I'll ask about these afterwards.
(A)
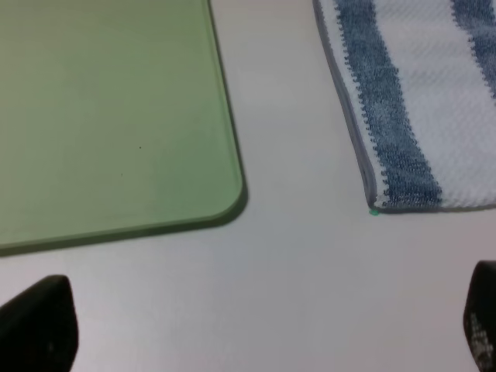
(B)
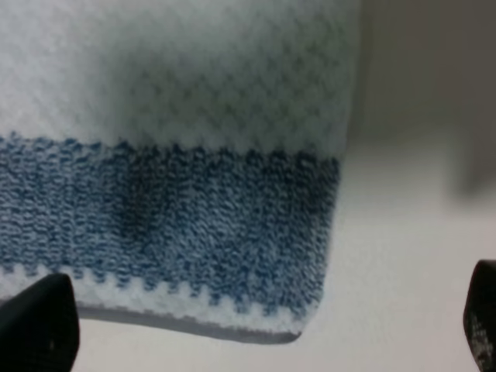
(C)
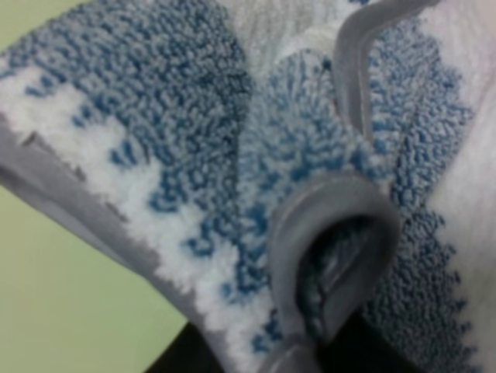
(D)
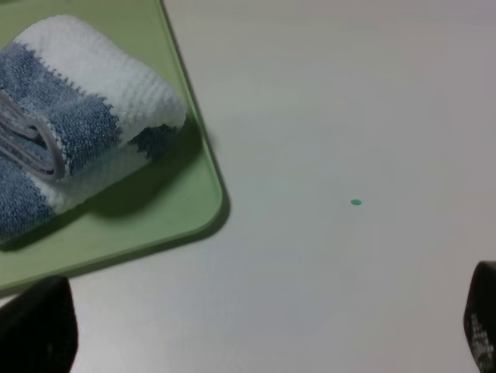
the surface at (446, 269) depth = 0.366m
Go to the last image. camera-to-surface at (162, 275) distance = 0.372m
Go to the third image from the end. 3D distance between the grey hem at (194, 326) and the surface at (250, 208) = 0.043m
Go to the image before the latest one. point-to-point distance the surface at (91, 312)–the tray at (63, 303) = 0.013m
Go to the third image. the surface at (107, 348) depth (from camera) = 0.219m
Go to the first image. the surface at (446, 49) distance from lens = 0.493m
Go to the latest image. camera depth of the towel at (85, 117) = 0.349m
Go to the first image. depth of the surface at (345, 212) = 0.400m
